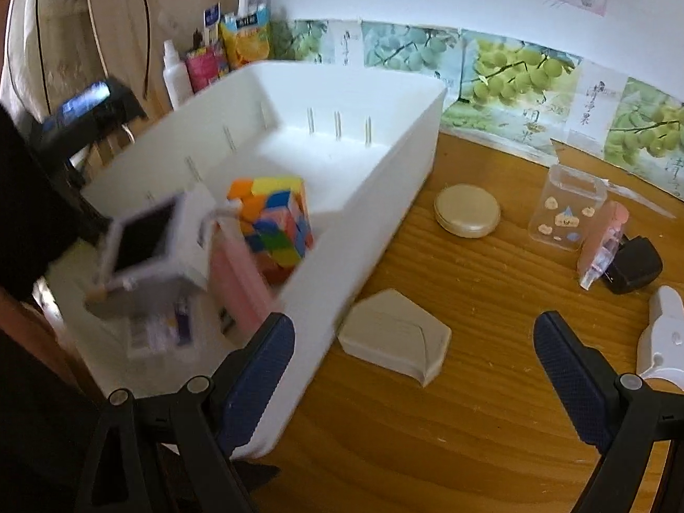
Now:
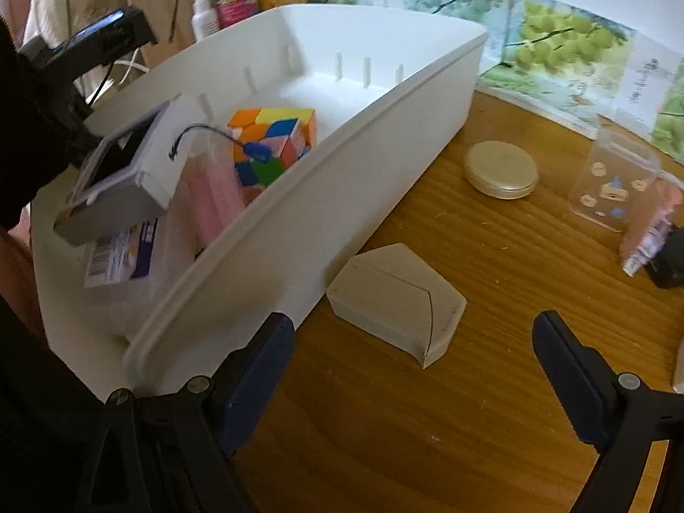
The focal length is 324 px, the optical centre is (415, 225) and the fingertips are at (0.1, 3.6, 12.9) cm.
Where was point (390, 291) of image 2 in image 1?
[390, 329]
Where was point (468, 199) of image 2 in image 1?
[441, 241]
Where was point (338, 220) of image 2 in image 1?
[342, 279]
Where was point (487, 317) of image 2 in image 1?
[470, 339]
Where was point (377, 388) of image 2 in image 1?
[389, 407]
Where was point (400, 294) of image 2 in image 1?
[398, 331]
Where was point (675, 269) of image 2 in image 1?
[627, 277]
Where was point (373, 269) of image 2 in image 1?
[372, 313]
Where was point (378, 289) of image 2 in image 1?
[380, 329]
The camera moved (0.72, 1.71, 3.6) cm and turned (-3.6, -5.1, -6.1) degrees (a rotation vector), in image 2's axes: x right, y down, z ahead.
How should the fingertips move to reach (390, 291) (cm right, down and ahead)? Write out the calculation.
Match in image 1: (390, 329)
Lens distortion: small
Without the rotation = (390, 329) rotated by (3.6, 5.1, 6.1) degrees = (409, 305)
Shift in x = 409 - 390 = 19 px
Pixels from centre = 409 - 415 = -6 px
Depth = (focal length × move right - pixels from centre × move ahead) / shift = (324 × 0.72 - (-6) × 3.6) / 19 = (233.28 - (-21.6)) / 19 = 254.88 / 19 = 13.4 cm
Right of the camera = (x - centre x) × depth / focal length = (390 - 415) × 13.4 / 324 = -1.0 cm
Down from the camera = (y - centre y) × depth / focal length = (291 - 225) × 13.4 / 324 = 2.7 cm
Offset = (right, down, depth) - fingertips = (-1.0, 2.7, 13.4) - (0.1, 3.6, 12.9) = (-1.1, -0.9, 0.5) cm
Between the fingers? maybe
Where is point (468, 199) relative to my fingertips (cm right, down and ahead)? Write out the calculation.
Match in image 1: (441, 241)
Lens distortion: small
Without the rotation = (441, 241) rotated by (3.6, 5.1, 6.1) degrees = (469, 225)
Shift in y = 225 - 199 = 26 px
Pixels from centre = 225 - 225 = 0 px
Depth = (focal length × move down - pixels from centre × move ahead) / shift = (324 × 1.71 - 0 × 3.6) / 26 = (554.04 - 0) / 26 = 554.04 / 26 = 21.3 cm
Right of the camera = (x - centre x) × depth / focal length = (468 - 415) × 21.3 / 324 = 3.5 cm
Down from the camera = (y - centre y) × depth / focal length = (199 - 225) × 21.3 / 324 = -1.7 cm
Offset = (right, down, depth) - fingertips = (3.5, -1.7, 21.3) - (0.1, 3.6, 12.9) = (3.4, -5.3, 8.4) cm
Between the fingers? no
